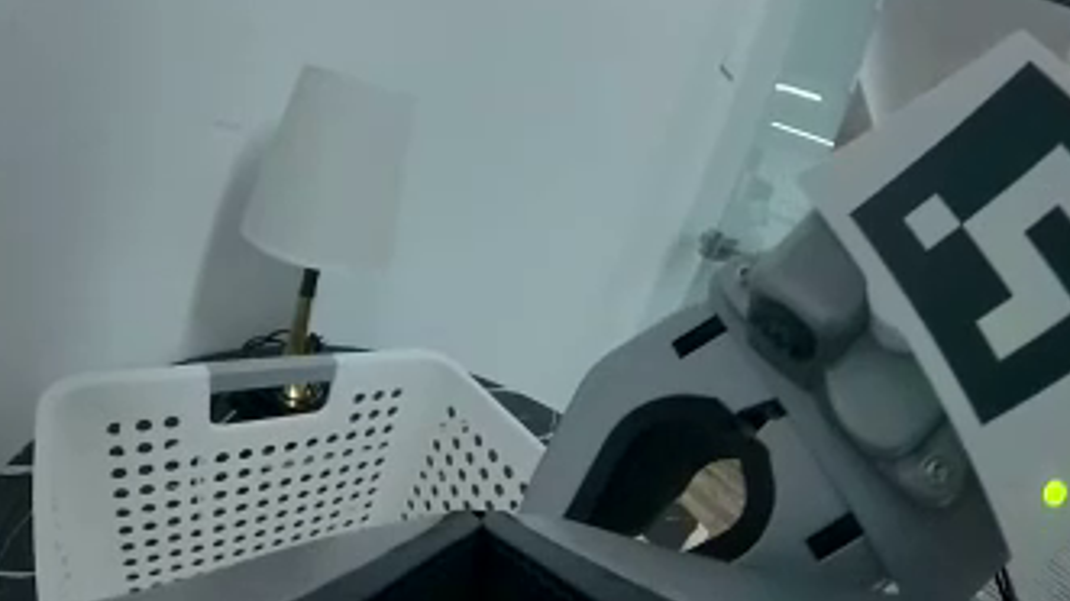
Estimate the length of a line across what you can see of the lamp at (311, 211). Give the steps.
True size: about 13.9 cm
Edges: (254, 193), (392, 237)
Size in the image = sqrt((392 - 254)^2 + (237 - 193)^2) = 145 px
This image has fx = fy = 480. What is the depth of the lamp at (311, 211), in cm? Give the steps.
Depth = focal length * true size / size in the image = 480 * 13.9 / 145 = 46.0 cm
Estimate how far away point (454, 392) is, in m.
0.340
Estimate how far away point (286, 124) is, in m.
0.427
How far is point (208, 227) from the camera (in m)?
0.529
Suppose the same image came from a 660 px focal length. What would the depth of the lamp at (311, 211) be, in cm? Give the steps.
Depth = focal length * true size / size in the image = 660 * 13.9 / 145 = 63.3 cm
